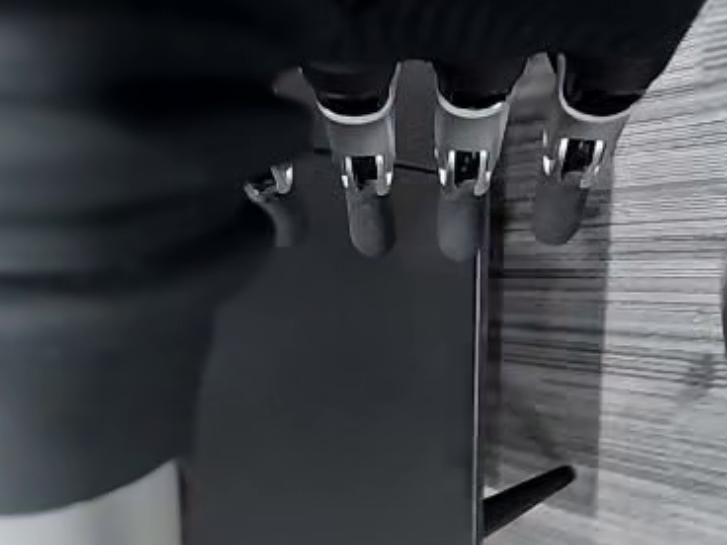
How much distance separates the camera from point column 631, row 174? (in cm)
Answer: 66.2 cm
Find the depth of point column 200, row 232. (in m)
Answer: 0.072 m
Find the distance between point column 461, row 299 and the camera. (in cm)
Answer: 49.1 cm
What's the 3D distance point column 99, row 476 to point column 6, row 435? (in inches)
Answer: 0.4 in
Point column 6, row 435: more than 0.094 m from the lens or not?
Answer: no
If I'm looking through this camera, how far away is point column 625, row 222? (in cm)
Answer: 66.6 cm
